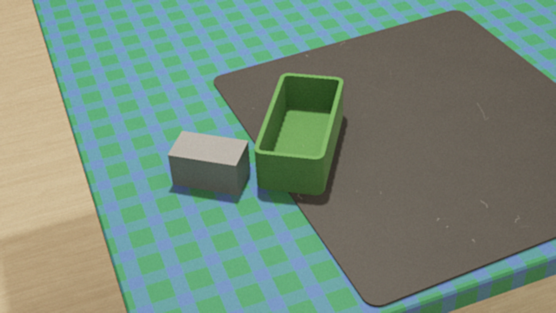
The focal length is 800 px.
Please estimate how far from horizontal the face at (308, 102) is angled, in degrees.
90 degrees.
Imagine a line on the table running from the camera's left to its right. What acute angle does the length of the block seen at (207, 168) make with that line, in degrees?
16 degrees.
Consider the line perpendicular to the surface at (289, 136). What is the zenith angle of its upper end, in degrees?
0 degrees.
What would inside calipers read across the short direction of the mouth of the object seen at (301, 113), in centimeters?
5.9 cm.
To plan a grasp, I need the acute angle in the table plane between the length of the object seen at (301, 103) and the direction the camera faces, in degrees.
14 degrees.
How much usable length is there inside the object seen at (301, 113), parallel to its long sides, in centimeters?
12.7 cm.
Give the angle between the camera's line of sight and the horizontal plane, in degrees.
40 degrees.
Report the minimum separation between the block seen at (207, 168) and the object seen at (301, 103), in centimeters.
1.1 cm.
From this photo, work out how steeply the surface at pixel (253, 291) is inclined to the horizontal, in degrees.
0 degrees.
